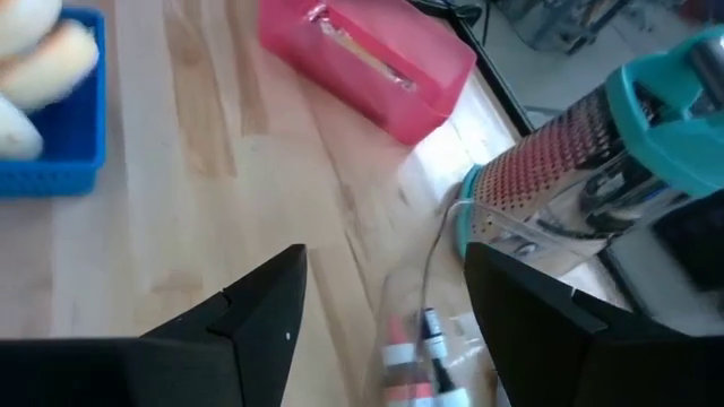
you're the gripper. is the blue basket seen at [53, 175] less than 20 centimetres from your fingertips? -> No
